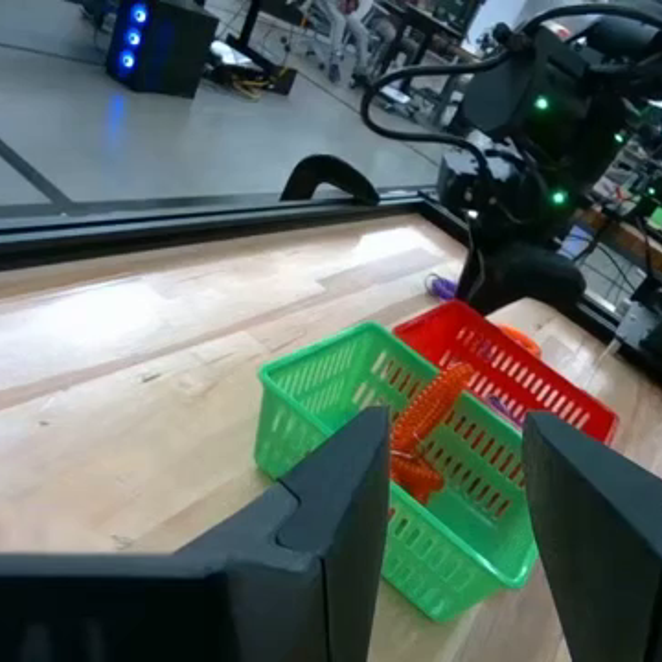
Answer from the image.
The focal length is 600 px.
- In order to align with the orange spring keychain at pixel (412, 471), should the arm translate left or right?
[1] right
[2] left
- 2
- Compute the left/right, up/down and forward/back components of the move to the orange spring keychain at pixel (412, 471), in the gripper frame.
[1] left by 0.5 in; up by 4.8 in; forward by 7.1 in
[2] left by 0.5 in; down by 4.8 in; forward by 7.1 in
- 2
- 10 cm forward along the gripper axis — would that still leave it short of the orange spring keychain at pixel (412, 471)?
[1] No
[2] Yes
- 2
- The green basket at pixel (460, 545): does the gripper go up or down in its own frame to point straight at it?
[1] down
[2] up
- 1
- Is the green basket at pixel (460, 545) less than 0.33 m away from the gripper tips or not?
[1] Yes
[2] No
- 1
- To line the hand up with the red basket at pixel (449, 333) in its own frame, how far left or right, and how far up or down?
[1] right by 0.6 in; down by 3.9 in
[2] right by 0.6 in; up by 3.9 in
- 1
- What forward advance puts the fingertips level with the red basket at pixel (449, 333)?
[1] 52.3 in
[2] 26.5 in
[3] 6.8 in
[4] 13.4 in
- 4
